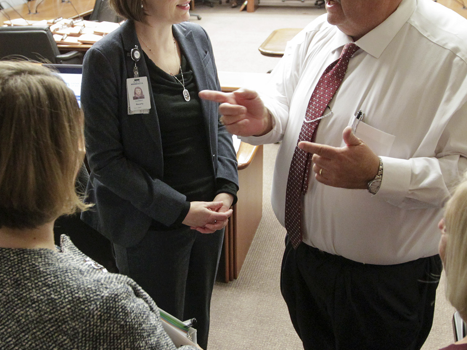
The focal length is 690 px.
est. distance the white dress shirt @ column 414, row 119 to the dark blazer @ column 139, row 137: 0.62 meters.
the dark blazer @ column 139, row 137 length: 0.55 meters.
the white dress shirt @ column 414, row 119 range from camera: 1.48 meters.
width (the dark blazer @ column 139, row 137): 0.36 meters.
